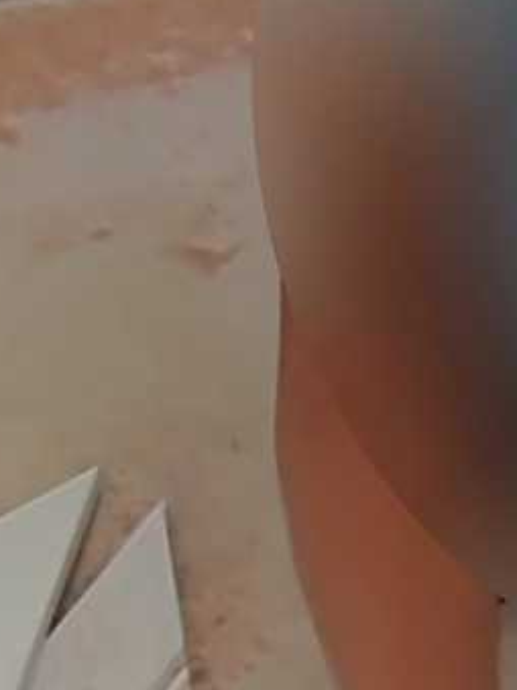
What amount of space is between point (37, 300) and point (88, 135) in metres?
0.12

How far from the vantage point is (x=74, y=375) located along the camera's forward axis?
67.8 cm

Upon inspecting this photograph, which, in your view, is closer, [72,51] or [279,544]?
[279,544]

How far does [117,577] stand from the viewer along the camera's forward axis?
60.7 cm

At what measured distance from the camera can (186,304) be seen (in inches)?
28.22

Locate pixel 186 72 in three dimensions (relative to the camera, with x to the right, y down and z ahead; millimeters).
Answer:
(-49, -181, 804)

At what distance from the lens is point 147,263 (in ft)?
2.36

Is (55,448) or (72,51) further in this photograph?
(72,51)

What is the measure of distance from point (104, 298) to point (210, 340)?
0.07 metres

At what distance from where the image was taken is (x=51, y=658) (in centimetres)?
57.6

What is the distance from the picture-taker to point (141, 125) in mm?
773

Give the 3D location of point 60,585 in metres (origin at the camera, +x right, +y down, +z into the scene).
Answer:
(-0.102, 0.123, 0.594)

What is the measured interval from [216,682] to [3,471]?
0.17 meters

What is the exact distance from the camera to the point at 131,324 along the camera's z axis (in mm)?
701

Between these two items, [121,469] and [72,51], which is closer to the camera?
[121,469]

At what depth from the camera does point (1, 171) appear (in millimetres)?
746

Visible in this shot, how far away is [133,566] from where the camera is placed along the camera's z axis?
61.3 cm

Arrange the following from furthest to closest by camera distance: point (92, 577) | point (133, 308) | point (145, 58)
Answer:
point (145, 58) > point (133, 308) > point (92, 577)

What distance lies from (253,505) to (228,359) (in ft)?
0.32

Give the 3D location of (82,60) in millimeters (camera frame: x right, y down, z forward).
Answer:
(-120, -192, 811)

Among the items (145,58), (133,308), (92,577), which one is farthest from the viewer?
(145,58)

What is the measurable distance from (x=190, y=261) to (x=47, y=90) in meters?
0.17

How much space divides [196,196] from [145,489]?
203mm
